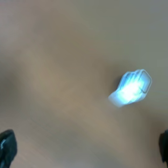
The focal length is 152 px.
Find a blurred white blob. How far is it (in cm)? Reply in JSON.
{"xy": [131, 88], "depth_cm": 62.2}
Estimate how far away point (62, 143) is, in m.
0.38
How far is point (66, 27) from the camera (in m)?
0.53
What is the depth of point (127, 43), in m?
0.66
